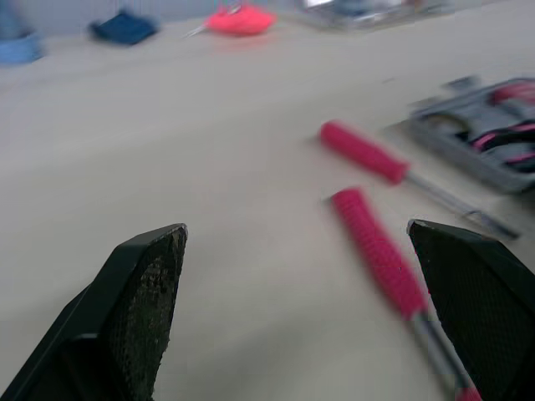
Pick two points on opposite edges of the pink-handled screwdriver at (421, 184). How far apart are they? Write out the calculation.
Physical span: about 16.7 cm
Edge pixels: (321, 127), (515, 238)
Span in the image = sqrt((515 - 321)^2 + (238 - 127)^2) = 224 px
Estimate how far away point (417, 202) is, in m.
0.25
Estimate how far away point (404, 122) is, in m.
0.34
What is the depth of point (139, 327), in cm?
6.5
